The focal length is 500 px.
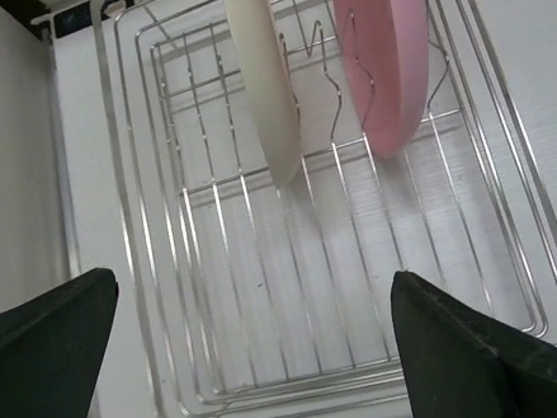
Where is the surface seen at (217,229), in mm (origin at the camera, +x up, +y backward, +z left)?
(-21, -502, 61)

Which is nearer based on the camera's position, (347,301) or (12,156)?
(347,301)

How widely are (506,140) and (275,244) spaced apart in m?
0.230

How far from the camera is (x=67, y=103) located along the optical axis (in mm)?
582

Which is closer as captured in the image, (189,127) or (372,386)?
(372,386)

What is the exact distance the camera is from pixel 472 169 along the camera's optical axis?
0.451 metres

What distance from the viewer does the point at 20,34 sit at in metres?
0.603

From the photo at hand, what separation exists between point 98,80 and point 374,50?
1.107ft

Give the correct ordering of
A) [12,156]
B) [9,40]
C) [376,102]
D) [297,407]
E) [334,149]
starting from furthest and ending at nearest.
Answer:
[9,40] > [12,156] > [334,149] > [297,407] > [376,102]

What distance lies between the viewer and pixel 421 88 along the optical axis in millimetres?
320

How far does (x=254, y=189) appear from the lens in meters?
0.500

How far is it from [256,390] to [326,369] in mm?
69

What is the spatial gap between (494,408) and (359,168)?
40.7 cm

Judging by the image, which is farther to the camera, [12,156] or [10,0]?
[10,0]

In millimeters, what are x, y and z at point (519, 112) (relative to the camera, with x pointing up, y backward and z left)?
(86, -451, -216)

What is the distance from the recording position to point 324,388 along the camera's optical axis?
446 mm

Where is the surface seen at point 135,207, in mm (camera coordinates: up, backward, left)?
(1, -531, 153)

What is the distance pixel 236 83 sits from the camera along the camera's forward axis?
1.731 feet

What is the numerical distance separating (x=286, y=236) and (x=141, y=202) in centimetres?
16.3

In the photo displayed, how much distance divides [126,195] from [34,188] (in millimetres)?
110

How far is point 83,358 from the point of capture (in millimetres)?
124

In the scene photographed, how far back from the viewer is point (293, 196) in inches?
19.24

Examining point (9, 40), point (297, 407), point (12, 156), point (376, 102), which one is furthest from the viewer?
point (9, 40)
